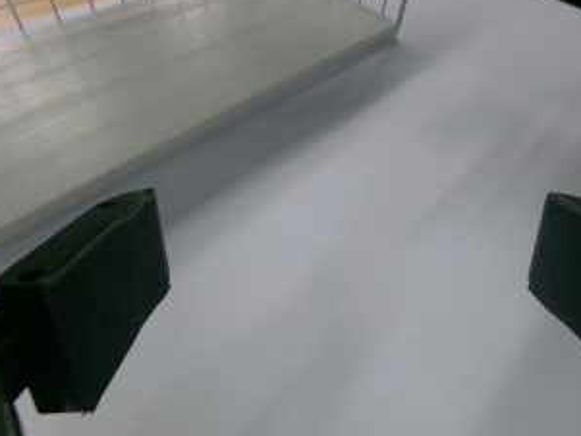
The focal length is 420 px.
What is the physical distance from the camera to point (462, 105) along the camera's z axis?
12.22 inches

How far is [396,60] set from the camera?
0.342 m

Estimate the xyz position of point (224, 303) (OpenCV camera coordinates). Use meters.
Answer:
(-0.030, 0.040, 0.196)

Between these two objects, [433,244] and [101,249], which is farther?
[433,244]

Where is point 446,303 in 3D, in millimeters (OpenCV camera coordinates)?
(78, 43, 202)

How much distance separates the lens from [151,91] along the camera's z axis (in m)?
0.267

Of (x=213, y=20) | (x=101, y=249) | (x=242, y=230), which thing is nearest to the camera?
(x=101, y=249)

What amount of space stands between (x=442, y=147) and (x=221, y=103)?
149 millimetres

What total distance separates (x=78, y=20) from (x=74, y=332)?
0.313 m

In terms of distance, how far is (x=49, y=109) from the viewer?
25.0cm

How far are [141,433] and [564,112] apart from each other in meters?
0.353

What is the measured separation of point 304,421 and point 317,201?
4.60 inches

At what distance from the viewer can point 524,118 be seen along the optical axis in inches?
12.04

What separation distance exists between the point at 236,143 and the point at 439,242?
0.445 ft

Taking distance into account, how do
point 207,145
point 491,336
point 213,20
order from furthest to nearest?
point 213,20, point 207,145, point 491,336

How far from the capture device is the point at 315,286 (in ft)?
0.670

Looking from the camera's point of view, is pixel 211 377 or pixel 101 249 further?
pixel 211 377

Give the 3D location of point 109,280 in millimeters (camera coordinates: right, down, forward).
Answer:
(-34, 12, 81)

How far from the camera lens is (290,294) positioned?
0.658 feet

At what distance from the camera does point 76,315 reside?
0.072m

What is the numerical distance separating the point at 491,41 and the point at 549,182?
0.182 metres

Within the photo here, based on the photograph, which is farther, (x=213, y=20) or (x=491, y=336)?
(x=213, y=20)

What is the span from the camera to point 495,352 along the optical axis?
0.187m
